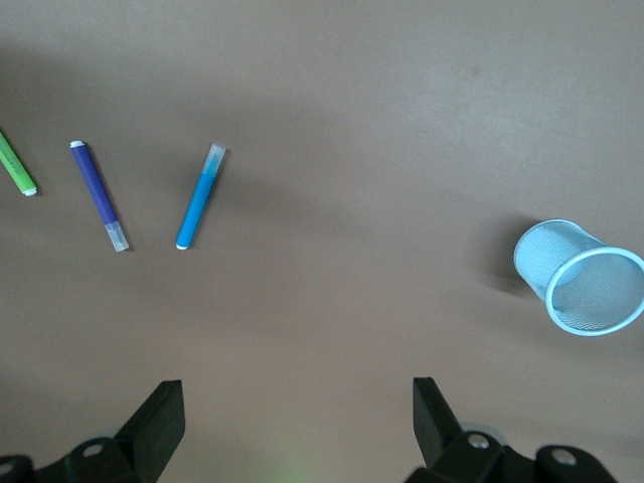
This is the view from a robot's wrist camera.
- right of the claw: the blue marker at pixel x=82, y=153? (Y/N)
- N
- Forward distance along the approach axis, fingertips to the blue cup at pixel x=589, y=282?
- ~24.8 cm
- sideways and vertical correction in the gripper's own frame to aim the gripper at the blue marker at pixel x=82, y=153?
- left: 25.7 cm / up: 12.8 cm
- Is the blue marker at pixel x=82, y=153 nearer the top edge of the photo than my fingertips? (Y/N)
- Y
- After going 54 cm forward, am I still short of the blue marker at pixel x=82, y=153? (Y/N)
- N
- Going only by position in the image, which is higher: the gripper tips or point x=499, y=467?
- the gripper tips
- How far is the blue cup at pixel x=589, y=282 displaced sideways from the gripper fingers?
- right: 29.8 cm
